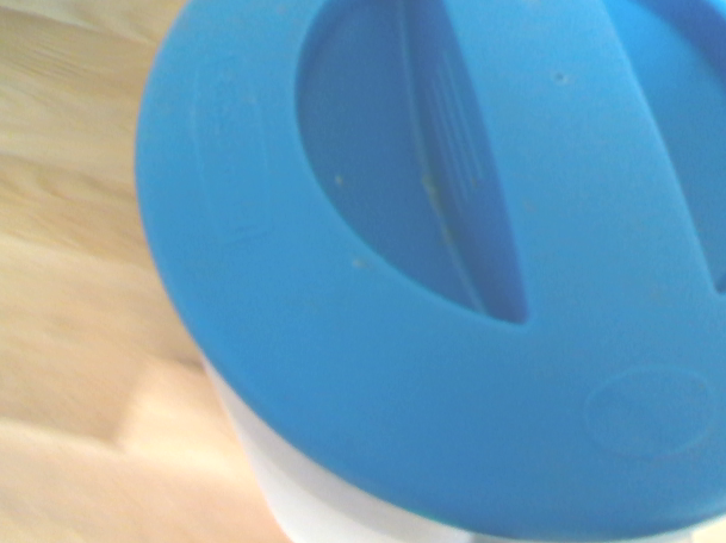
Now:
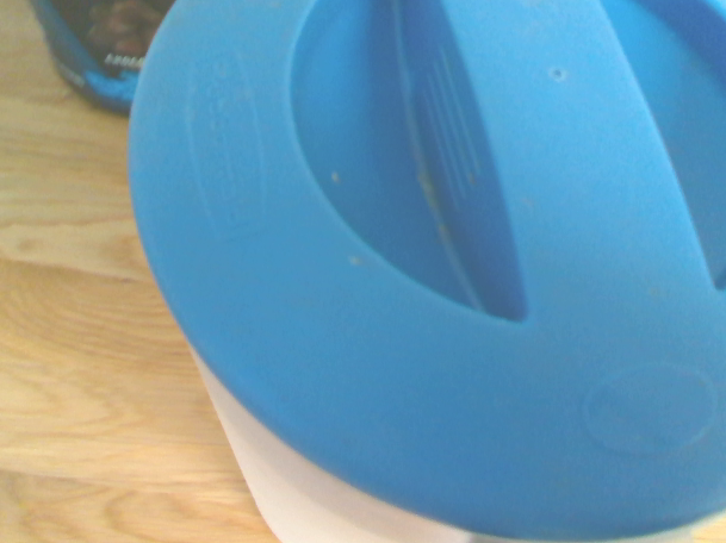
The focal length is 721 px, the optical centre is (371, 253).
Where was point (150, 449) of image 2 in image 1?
[98, 140]
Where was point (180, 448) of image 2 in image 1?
[121, 142]
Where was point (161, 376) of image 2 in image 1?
[112, 92]
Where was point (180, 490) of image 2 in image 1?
[118, 169]
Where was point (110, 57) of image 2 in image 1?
out of view
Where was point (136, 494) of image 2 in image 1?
[85, 168]
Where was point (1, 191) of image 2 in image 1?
out of view
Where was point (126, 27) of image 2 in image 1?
out of view
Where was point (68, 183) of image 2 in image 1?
out of view
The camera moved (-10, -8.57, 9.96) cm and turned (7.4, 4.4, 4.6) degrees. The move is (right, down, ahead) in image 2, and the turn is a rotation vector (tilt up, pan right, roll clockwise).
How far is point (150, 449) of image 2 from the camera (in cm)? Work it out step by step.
Match in image 1: (98, 140)
Lens distortion: small
With the camera's turn undone = (98, 140) rotated by (-7.4, -4.4, -4.6) degrees = (31, 257)
Parallax in y = 257 - 449 = -192 px
Pixels from centre = 257 - 253 = 4 px
Depth = (focal length × move down - pixels from centre × move ahead) / parallax = (721 × (-8.57) - 4 × 9.96) / (-192) = (-6178.97 - 39.84) / (-192) = -6218.81 / (-192) = 32.4 cm
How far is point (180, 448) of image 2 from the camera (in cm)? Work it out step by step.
Match in image 1: (121, 142)
Lens distortion: small
With the camera's turn undone = (121, 142) rotated by (-7.4, -4.4, -4.6) degrees = (55, 257)
Parallax in y = 257 - 448 = -191 px
Pixels from centre = 257 - 253 = 4 px
Depth = (focal length × move down - pixels from centre × move ahead) / parallax = (721 × (-8.57) - 4 × 9.96) / (-191) = (-6178.97 - 39.84) / (-191) = -6218.81 / (-191) = 32.6 cm
